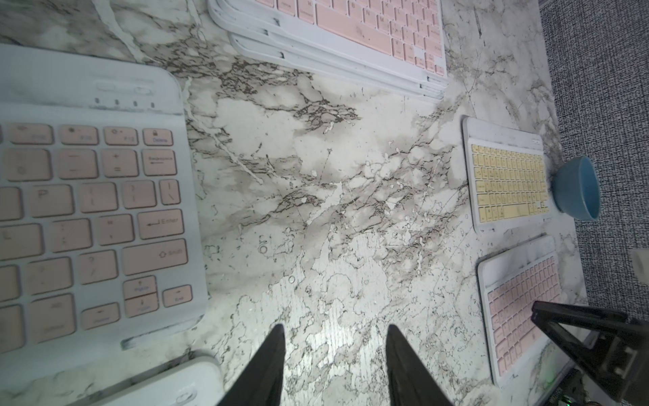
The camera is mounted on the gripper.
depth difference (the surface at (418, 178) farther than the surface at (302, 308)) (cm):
7.7
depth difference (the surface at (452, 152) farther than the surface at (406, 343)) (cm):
21.0
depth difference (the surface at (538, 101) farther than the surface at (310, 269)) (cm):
26.7
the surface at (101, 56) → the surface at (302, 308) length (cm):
19.0
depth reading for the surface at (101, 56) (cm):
12.8
